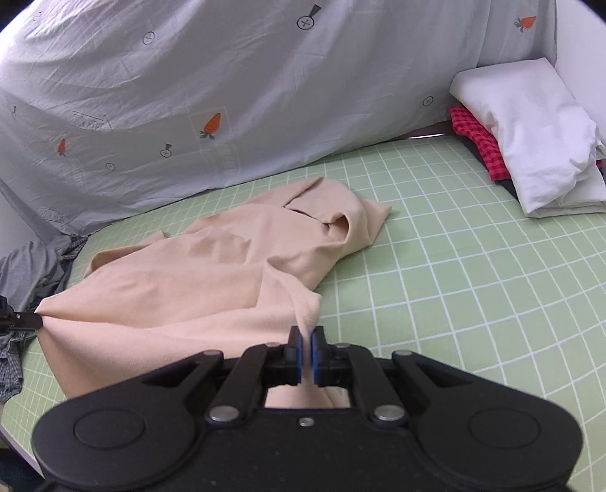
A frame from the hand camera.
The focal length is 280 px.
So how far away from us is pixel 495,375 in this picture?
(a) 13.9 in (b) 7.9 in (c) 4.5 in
b
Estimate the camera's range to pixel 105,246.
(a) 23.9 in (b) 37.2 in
a
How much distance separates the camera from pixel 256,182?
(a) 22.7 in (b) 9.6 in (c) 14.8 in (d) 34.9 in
a
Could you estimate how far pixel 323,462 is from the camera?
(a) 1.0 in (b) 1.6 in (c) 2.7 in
b
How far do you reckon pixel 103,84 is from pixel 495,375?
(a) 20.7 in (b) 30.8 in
b
